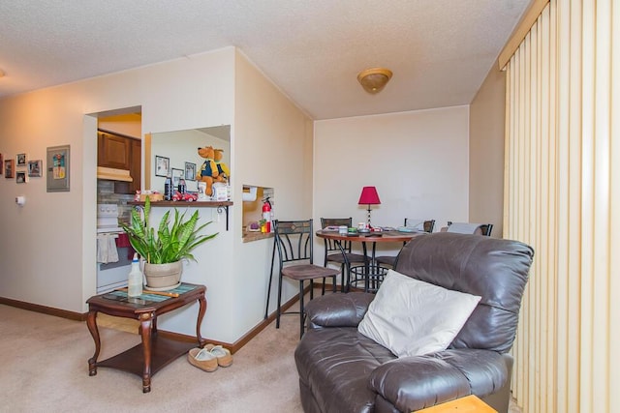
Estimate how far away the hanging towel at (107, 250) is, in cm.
339.3
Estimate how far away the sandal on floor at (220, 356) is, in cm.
209.0
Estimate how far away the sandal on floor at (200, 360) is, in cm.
204.1
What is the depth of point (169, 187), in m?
2.47
